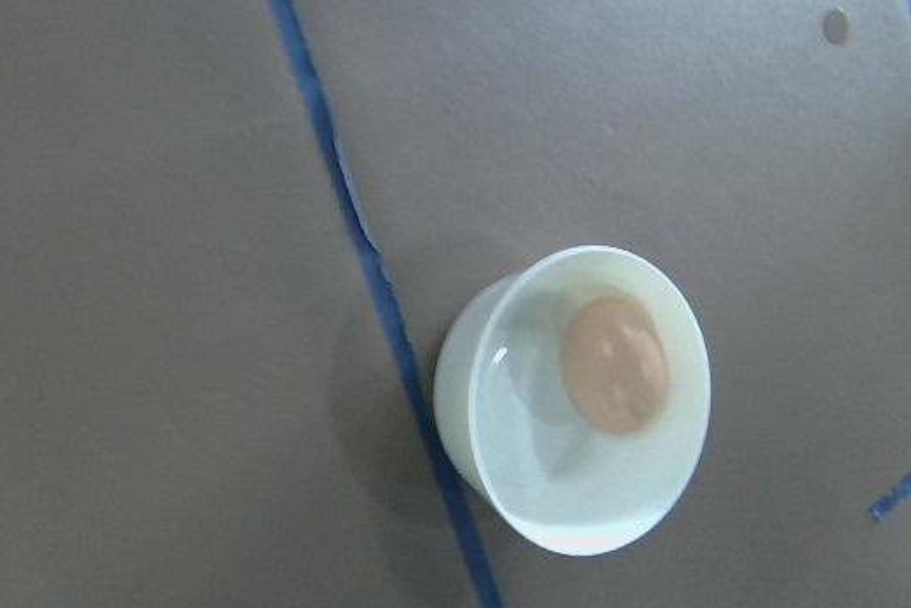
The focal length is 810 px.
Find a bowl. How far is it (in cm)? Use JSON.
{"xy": [582, 490], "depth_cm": 34.7}
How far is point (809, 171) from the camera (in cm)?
44.4
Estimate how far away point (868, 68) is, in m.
0.470
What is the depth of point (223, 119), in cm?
30.5
